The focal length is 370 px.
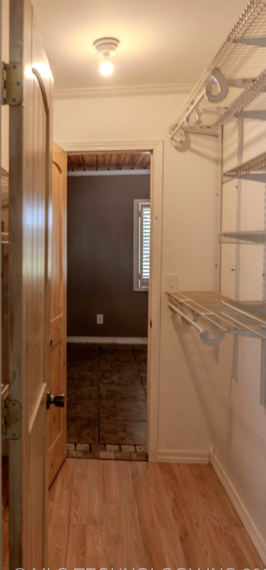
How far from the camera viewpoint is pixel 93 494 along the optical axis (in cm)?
223

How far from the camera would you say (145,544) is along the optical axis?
73.2 inches

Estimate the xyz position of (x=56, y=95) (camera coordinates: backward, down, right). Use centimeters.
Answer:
(-240, -127, -51)

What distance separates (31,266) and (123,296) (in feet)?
14.6

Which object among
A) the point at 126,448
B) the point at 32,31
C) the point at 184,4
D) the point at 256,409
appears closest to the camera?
the point at 32,31

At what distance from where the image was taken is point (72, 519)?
2.02 metres

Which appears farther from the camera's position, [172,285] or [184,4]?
[172,285]

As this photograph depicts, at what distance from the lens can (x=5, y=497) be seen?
79.9 inches

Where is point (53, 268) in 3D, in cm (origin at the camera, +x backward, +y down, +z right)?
(-230, -11, -50)

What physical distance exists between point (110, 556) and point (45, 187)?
5.63ft

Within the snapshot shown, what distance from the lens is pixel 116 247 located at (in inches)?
210

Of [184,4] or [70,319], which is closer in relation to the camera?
[184,4]

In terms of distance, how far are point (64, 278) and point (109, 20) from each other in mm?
1513

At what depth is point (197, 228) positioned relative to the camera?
2.48 meters

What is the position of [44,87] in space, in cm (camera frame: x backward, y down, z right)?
(-113, -62, -28)

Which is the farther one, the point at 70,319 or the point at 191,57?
the point at 70,319

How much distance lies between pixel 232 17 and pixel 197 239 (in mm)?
1261

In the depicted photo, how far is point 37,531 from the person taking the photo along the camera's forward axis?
1.15m

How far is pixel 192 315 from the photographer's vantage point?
2.05m

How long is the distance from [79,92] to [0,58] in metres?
1.81

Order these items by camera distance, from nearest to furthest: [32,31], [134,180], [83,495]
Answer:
[32,31], [83,495], [134,180]

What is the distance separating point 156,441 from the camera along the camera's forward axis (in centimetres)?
259

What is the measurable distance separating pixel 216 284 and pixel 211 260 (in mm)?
165
